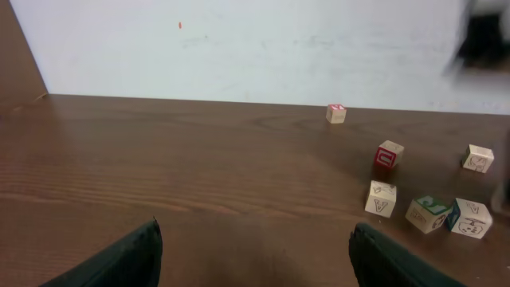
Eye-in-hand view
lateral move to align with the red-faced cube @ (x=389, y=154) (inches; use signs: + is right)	8
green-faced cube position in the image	(x=428, y=214)
